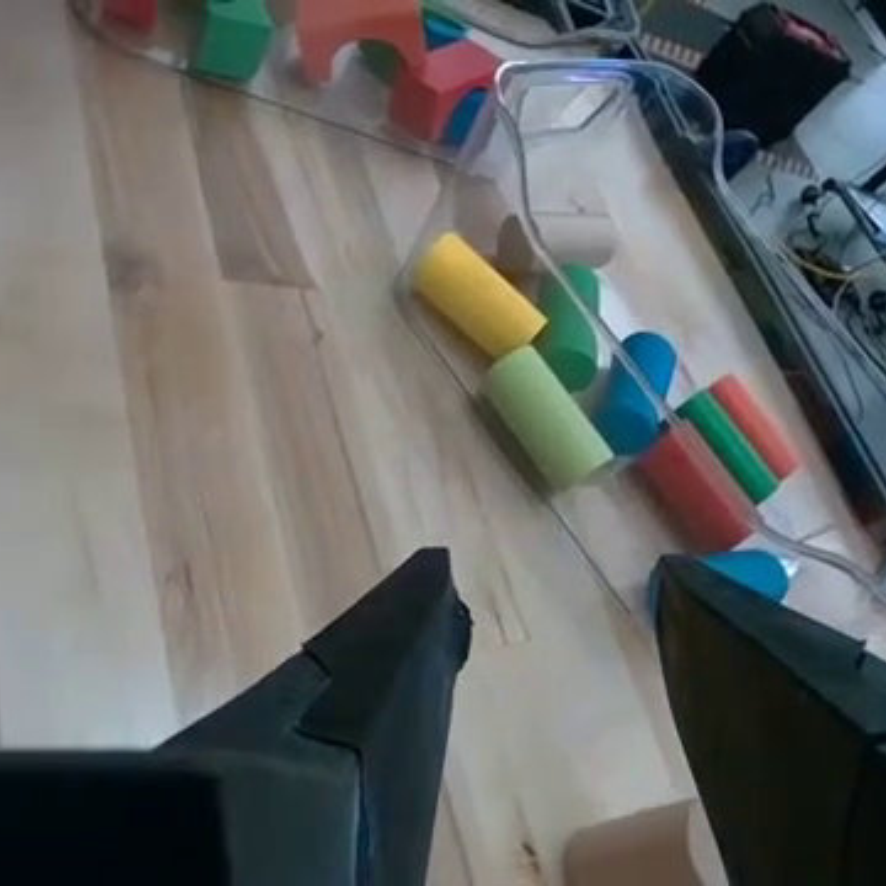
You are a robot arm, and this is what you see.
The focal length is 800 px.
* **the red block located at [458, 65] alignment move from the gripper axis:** 0.027 m left / 0.096 m up.
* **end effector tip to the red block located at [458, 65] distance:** 0.396 m.
